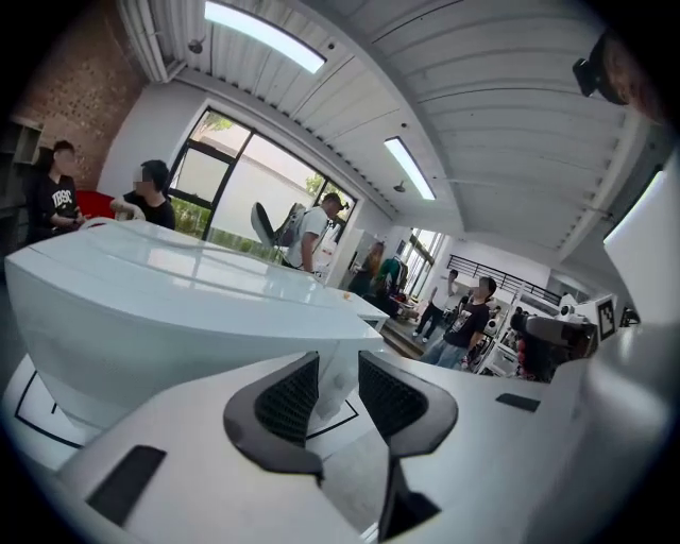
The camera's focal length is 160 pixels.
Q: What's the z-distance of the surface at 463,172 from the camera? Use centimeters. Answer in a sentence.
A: The surface at 463,172 has a depth from the camera of 169.2 cm.
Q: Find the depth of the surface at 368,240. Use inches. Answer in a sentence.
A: From the viewpoint of this photo, the surface at 368,240 is 137.4 in away.
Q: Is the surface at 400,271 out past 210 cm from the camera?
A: Yep
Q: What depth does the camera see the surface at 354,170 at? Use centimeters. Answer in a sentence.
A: The z-distance from the camera to the surface at 354,170 is 304.9 cm.
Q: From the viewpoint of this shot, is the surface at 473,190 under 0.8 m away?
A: Nope
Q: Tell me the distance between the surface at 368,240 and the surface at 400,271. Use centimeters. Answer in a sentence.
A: The real-world distance between the surface at 368,240 and the surface at 400,271 is approximately 169.2 cm.
